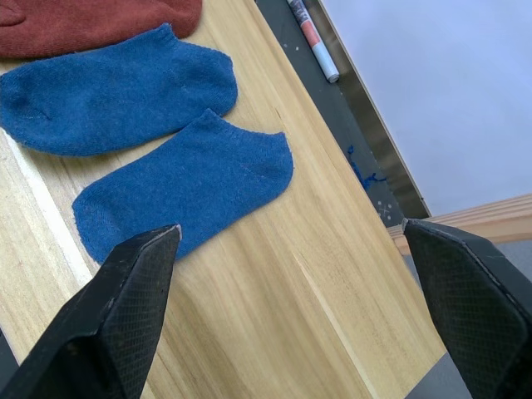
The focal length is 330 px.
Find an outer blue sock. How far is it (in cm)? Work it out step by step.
Position in the image: (182, 187)
Edges: (88, 251), (272, 134)
Size in pixels = sqrt((272 - 88)^2 + (251 - 134)^2) = 218 px
Physical size ≈ 16.8 cm
Distance from the camera = focal length * physical size / size in pixels = 330 * 16.8 / 218 = 25.4 cm
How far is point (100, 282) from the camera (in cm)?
6.6
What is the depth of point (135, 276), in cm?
6.9
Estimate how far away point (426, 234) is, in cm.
9.0
